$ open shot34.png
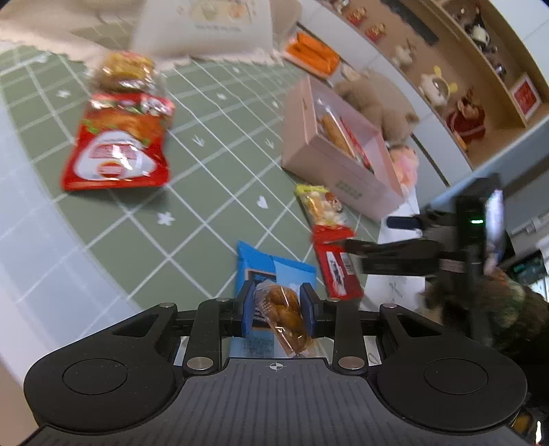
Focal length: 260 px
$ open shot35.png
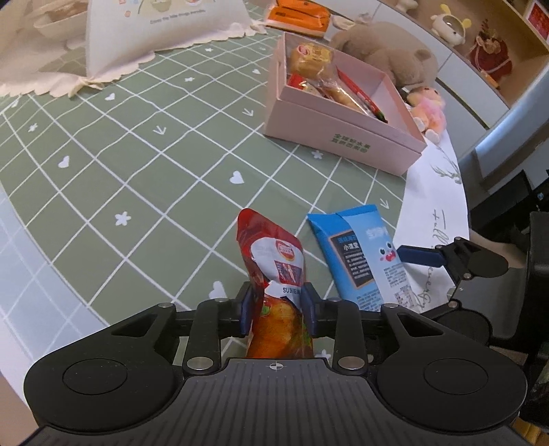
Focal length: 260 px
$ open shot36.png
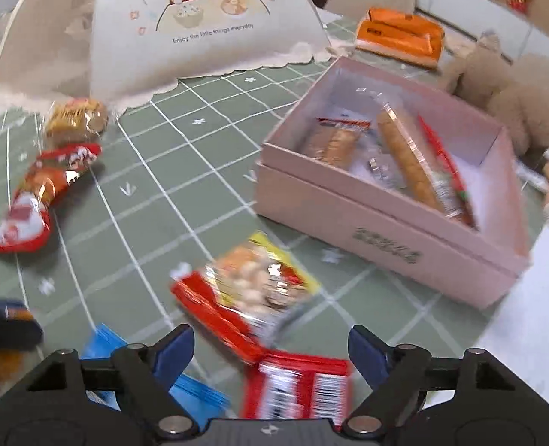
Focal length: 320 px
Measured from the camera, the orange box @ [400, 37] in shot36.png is 46.5 cm away.
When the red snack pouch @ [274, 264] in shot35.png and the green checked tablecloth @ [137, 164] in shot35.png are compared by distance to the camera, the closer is the red snack pouch.
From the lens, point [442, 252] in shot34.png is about 19.3 cm away.
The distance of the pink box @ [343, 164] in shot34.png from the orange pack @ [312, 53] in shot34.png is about 45.1 cm.
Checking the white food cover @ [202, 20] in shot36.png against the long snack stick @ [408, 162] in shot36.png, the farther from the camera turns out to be the white food cover.
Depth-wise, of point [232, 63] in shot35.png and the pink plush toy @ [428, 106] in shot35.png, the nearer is point [232, 63] in shot35.png.
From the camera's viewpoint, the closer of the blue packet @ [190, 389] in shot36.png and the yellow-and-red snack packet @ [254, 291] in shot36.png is the blue packet.
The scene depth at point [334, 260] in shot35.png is 21.6 cm.
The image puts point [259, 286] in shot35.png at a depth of 13.3 cm.
